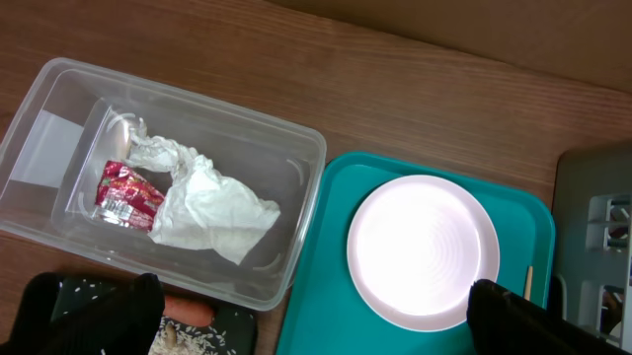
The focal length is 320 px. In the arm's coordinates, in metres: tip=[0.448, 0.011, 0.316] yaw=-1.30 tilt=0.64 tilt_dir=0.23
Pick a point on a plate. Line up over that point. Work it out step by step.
Plate: pixel (422, 242)
Spot straight below the gripper: (306, 250)
Gap right in the picture: about 0.147 m
Gap up in the picture: about 0.012 m
Picture right, in the arm's axes = (cos(yaw), sin(yaw)) = (cos(-1.30), sin(-1.30)) = (0.267, -0.964)
Picture up, in the arm's axes = (-sin(yaw), cos(yaw)) = (0.964, 0.267)
Move = gap right * picture right + gap up * picture up = 0.147 * (0.267, -0.964) + 0.012 * (0.964, 0.267) = (0.051, -0.139) m
Goal = tip + move = (0.448, 0.011) + (0.051, -0.139) = (0.499, -0.128) m
Distance to move = sqrt(0.051^2 + (-0.139)^2) = 0.148 m
Lined up already (within 0.02 m)? 0.148 >= 0.02, so no
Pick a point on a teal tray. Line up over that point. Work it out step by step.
Teal tray: pixel (332, 325)
Spot straight below the gripper: (306, 250)
Gap right in the picture: about 0.033 m
Gap up in the picture: about -0.090 m
Picture right, in the arm's axes = (cos(yaw), sin(yaw)) = (cos(-1.30), sin(-1.30)) = (0.267, -0.964)
Picture up, in the arm's axes = (-sin(yaw), cos(yaw)) = (0.964, 0.267)
Move = gap right * picture right + gap up * picture up = 0.033 * (0.267, -0.964) + (-0.090) * (0.964, 0.267) = (-0.078, -0.056) m
Goal = tip + move = (0.448, 0.011) + (-0.078, -0.056) = (0.370, -0.045) m
Distance to move = sqrt((-0.078)^2 + (-0.056)^2) = 0.096 m
Lined up already (within 0.02 m)? 0.096 >= 0.02, so no
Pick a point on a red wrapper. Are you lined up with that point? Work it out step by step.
Red wrapper: pixel (130, 198)
Spot straight below the gripper: (306, 250)
Gap right in the picture: about -0.211 m
Gap up in the picture: about 0.059 m
Picture right, in the arm's axes = (cos(yaw), sin(yaw)) = (cos(-1.30), sin(-1.30)) = (0.267, -0.964)
Picture up, in the arm's axes = (-sin(yaw), cos(yaw)) = (0.964, 0.267)
Move = gap right * picture right + gap up * picture up = -0.211 * (0.267, -0.964) + 0.059 * (0.964, 0.267) = (0.001, 0.219) m
Goal = tip + move = (0.448, 0.011) + (0.001, 0.219) = (0.449, 0.230) m
Distance to move = sqrt(0.001^2 + 0.219^2) = 0.219 m
Lined up (within 0.02 m)? 0.219 >= 0.02, so no
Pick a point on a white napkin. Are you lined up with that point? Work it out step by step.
White napkin: pixel (213, 216)
Spot straight below the gripper: (306, 250)
Gap right in the picture: about -0.110 m
Gap up in the picture: about 0.039 m
Picture right, in the arm's axes = (cos(yaw), sin(yaw)) = (cos(-1.30), sin(-1.30)) = (0.267, -0.964)
Picture up, in the arm's axes = (-sin(yaw), cos(yaw)) = (0.964, 0.267)
Move = gap right * picture right + gap up * picture up = -0.110 * (0.267, -0.964) + 0.039 * (0.964, 0.267) = (0.008, 0.116) m
Goal = tip + move = (0.448, 0.011) + (0.008, 0.116) = (0.456, 0.127) m
Distance to move = sqrt(0.008^2 + 0.116^2) = 0.116 m
Lined up (within 0.02 m)? 0.116 >= 0.02, so no
